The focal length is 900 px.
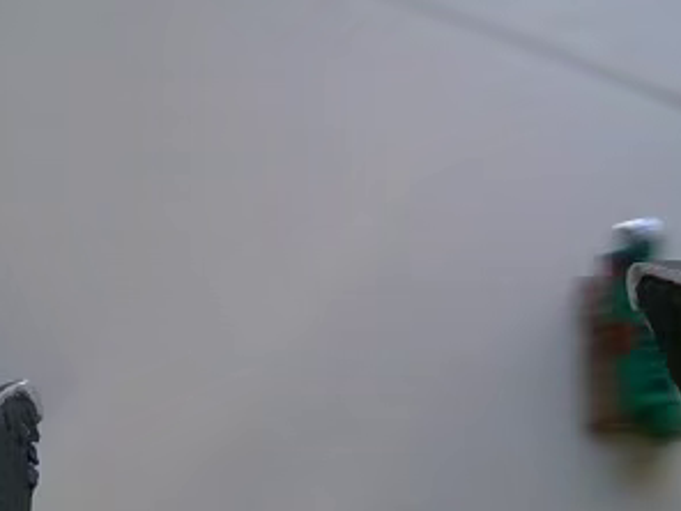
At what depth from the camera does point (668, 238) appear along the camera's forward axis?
239 millimetres

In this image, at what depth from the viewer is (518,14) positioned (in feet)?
0.965

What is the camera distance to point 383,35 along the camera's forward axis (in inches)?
11.49

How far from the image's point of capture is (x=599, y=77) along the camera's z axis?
277mm

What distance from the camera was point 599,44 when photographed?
0.933ft

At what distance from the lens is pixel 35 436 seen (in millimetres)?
102

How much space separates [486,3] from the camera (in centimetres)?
29.8

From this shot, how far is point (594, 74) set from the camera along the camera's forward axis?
27.7 centimetres
